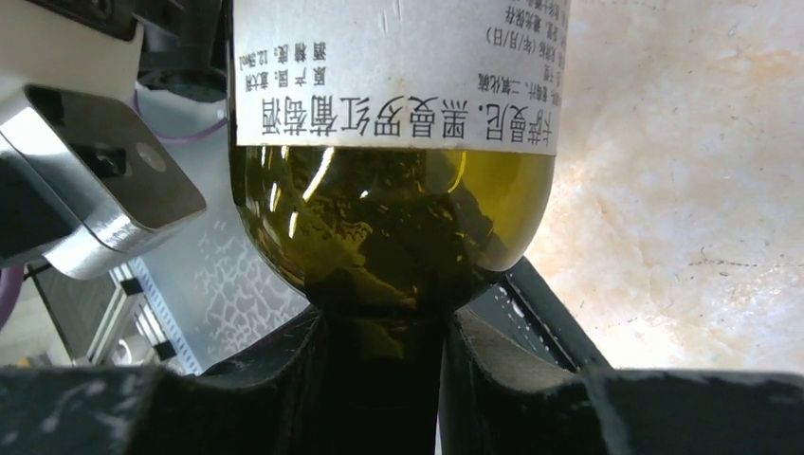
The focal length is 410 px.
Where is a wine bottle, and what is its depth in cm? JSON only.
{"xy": [394, 95], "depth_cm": 8.8}
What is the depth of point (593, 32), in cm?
26.1
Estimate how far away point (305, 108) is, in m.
0.09
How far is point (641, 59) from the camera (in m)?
0.25
